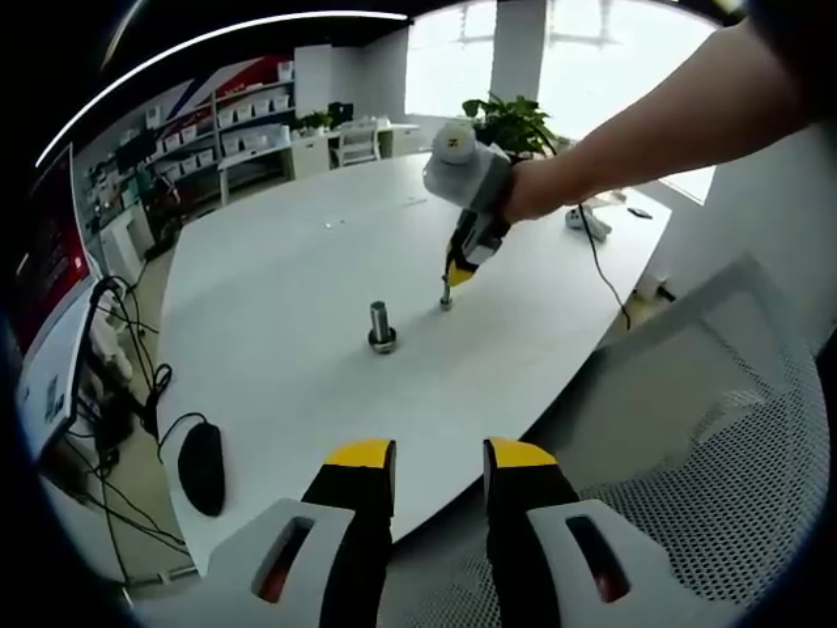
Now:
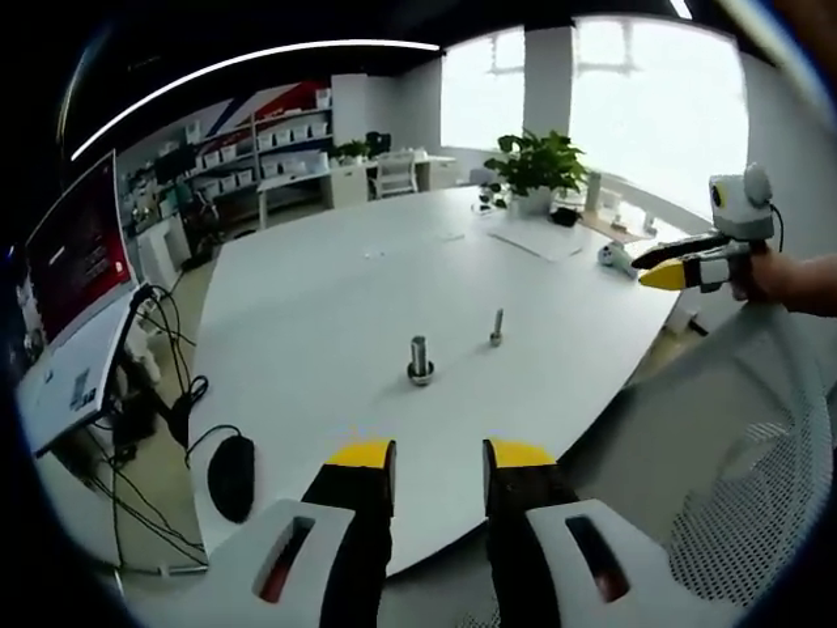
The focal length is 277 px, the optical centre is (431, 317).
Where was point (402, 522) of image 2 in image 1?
hidden
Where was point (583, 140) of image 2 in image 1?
[552, 108]
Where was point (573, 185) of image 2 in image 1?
[539, 149]
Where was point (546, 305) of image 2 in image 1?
[510, 267]
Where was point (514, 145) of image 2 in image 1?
[479, 110]
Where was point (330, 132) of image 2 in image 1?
[292, 105]
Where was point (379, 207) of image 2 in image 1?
[341, 175]
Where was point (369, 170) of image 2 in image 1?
[331, 140]
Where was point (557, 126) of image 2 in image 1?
[525, 91]
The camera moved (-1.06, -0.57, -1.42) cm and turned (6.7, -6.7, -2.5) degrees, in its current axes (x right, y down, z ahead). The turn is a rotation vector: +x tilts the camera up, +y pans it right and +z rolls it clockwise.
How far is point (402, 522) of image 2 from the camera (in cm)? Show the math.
Match in image 1: hidden, so can't triangulate
Depth by eye ≈ 21.9 cm
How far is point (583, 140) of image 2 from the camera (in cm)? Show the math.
Match in image 1: (552, 108)
Lens distortion: too large to triangulate
Depth by eye ≈ 199.8 cm
